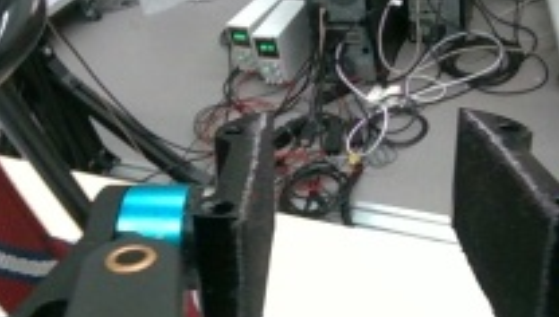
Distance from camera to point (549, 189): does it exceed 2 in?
yes
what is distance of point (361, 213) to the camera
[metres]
1.187 m
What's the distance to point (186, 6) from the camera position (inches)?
84.9 in
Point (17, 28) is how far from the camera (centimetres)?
10.2 cm
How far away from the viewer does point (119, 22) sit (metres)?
2.172 m
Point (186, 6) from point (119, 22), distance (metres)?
0.256 m
